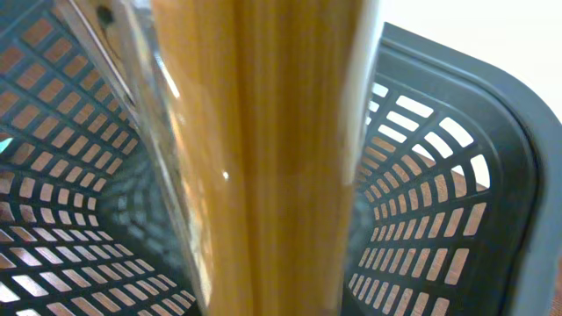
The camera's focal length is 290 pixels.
Find the depth of the surface at (498, 227). Tell me briefly.
6.8 in from the camera.
If you measured from the camera, how much farther would the surface at (16, 152) be than the surface at (443, 108)? Tell me briefly.
Estimated 3.1 in.
Is the camera closer to the surface at (18, 279) than to the surface at (28, 175)?
Yes
What's the range from the camera to the surface at (85, 54)? Tell me briefly.
The camera is 12.0 in from the surface at (85, 54).
What is the depth value of the surface at (21, 97)? Tell me briefly.
About 10.7 in.
